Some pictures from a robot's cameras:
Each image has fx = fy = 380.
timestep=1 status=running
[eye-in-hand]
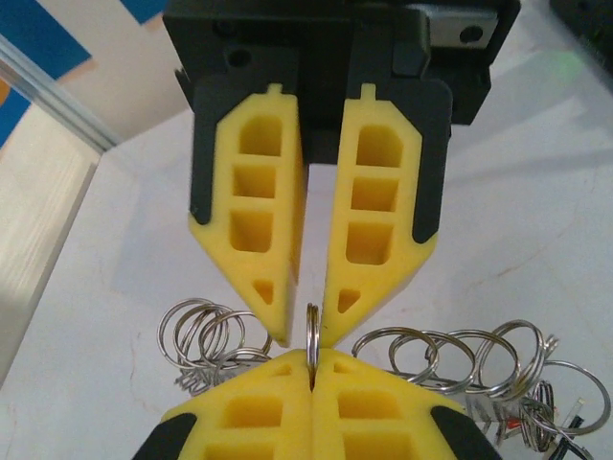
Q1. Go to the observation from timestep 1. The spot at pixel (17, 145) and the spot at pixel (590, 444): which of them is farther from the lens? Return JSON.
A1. {"result": "spot at pixel (17, 145)"}

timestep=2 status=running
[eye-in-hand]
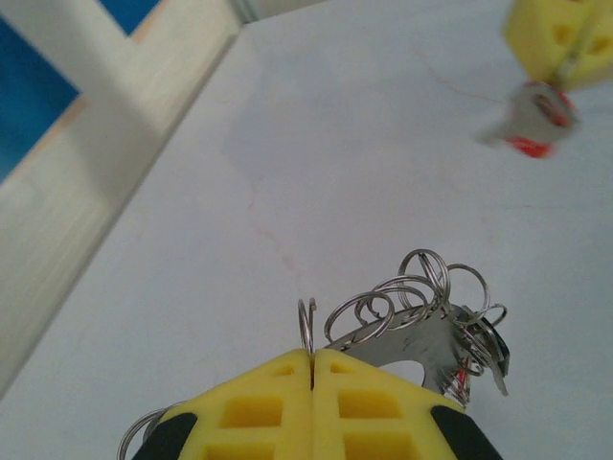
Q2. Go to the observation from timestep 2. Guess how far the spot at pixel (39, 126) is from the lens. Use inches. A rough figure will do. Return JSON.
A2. {"result_in": 19}

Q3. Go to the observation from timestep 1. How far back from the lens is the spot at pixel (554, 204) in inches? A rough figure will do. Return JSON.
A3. {"result_in": 11}

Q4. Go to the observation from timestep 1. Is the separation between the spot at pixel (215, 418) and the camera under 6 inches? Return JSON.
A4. {"result": true}

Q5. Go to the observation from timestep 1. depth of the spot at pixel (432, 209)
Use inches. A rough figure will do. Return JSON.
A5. {"result_in": 4}

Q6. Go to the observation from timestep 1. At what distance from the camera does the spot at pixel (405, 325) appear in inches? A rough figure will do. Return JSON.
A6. {"result_in": 11}

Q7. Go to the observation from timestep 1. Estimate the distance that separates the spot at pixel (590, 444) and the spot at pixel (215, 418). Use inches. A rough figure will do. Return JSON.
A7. {"result_in": 9}

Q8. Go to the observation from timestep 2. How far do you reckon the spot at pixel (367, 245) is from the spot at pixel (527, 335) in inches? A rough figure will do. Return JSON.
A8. {"result_in": 6}

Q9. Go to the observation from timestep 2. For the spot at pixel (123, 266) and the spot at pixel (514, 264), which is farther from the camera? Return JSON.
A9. {"result": "spot at pixel (123, 266)"}

